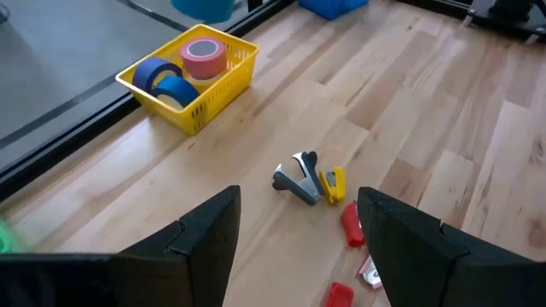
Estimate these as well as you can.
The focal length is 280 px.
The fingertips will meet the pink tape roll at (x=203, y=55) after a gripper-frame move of 10.6 centimetres left, 5.6 centimetres up and 29.3 centimetres forward.
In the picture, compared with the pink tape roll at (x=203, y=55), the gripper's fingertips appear lower.
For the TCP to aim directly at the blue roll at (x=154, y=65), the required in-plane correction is 15.8 centimetres left and 4.5 centimetres up.
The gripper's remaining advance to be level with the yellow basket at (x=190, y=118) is 21.7 centimetres.
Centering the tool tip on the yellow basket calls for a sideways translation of 10.8 centimetres left.
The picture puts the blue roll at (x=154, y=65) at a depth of 33.5 centimetres.
